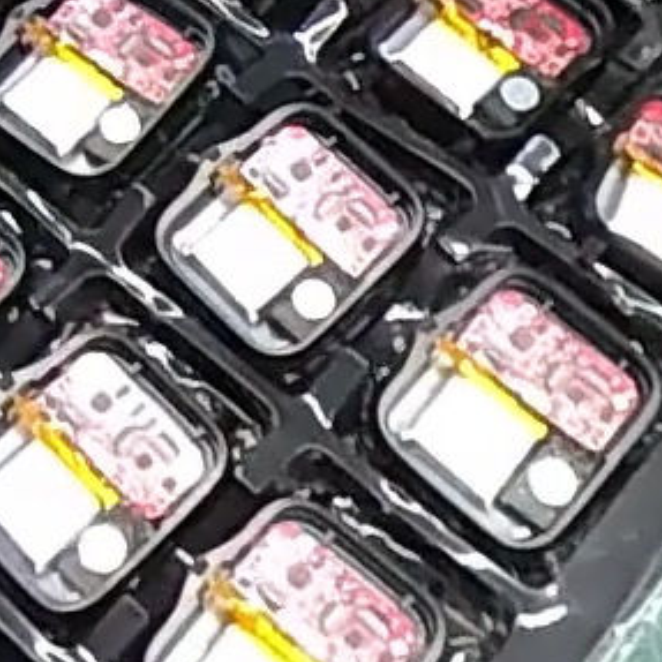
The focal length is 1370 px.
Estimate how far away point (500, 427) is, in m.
0.234
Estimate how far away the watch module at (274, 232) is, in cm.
25.3
